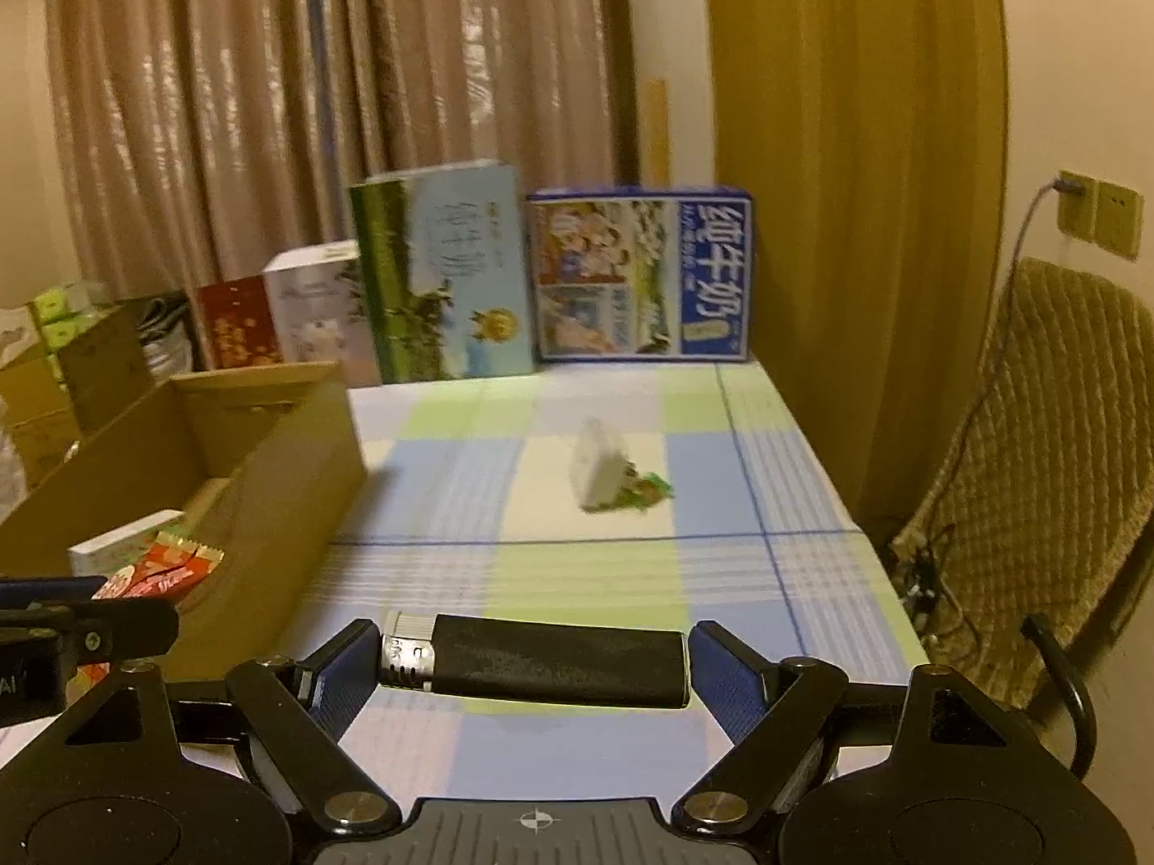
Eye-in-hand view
Q1. how long is the black lighter actually, not in the image
A rough figure will do. Use a full sentence.
A1. Lengthwise, the black lighter comes in at around 7 cm.

Q2. Please report the distance between the lens and the black lighter. A rough figure will do. Use a full sentence.
A2. The black lighter is at a depth of 14 cm.

